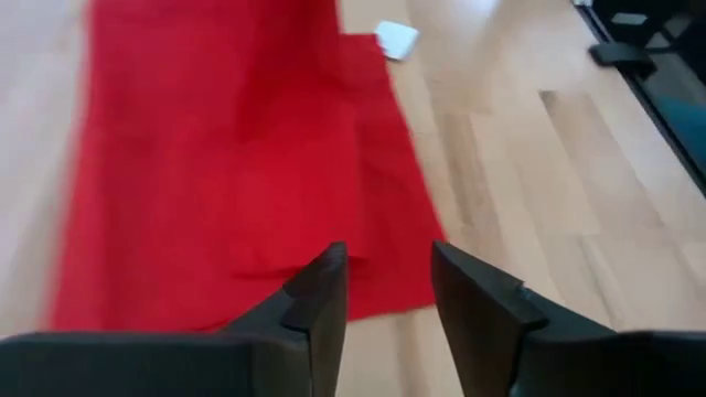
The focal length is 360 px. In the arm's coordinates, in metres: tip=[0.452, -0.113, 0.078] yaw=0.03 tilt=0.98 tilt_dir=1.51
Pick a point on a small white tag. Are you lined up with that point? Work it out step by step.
Small white tag: at (394, 40)
Where the gripper would land if lowered vertically: (355, 335)
Offset right in the image ≈ 0.031 m
Offset up in the image ≈ 0.240 m
Image right, in the arm's axes = (cos(yaw), sin(yaw)) = (cos(0.03), sin(0.03)) = (1.000, 0.030)
Image up, in the arm's axes = (-sin(yaw), cos(yaw)) = (-0.030, 1.000)
Move = offset right × image right + offset up × image up = 0.031 × (1.000, 0.030) + 0.240 × (-0.030, 1.000) = (0.024, 0.241) m
New position = tip + move = (0.452, -0.113) + (0.024, 0.241) = (0.476, 0.128) m
Distance to move = √(0.024² + 0.241²) = 0.242 m
Lined up (within 0.02 m)? 0.242 ≥ 0.02, so no
